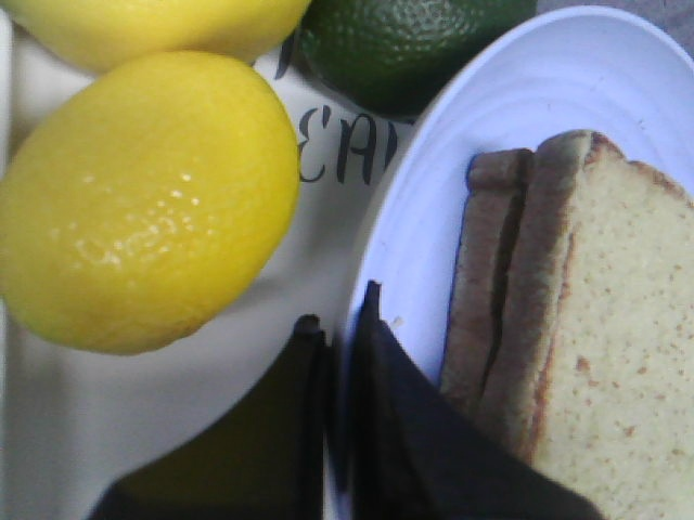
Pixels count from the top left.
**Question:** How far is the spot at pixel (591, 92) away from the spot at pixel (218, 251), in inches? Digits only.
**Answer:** 6

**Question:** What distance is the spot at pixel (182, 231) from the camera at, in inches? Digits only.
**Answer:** 4

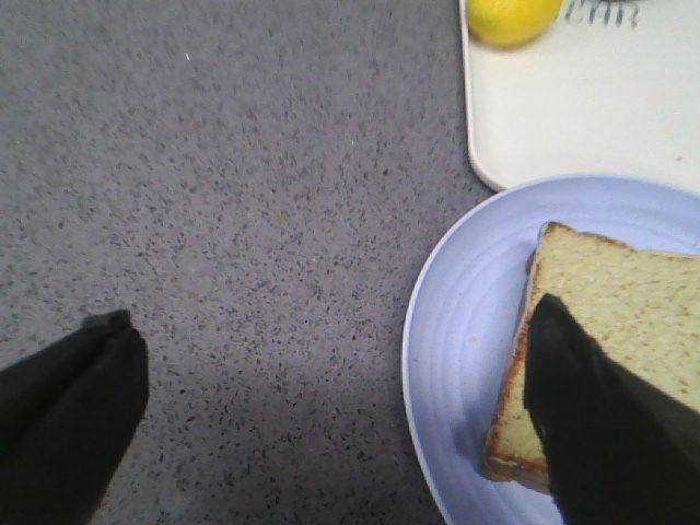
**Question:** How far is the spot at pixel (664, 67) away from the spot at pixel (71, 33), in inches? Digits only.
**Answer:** 16

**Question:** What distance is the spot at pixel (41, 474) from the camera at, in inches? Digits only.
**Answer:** 3

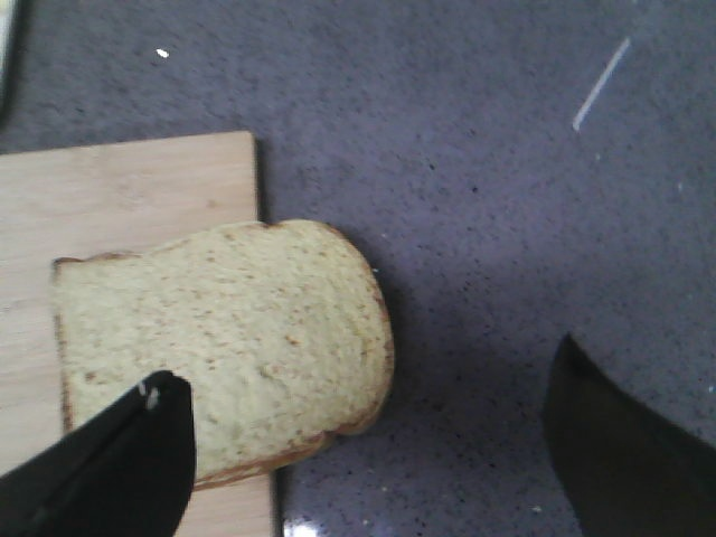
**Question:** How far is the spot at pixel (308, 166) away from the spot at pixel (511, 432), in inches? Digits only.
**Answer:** 7

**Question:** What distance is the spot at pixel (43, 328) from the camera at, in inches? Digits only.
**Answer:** 10

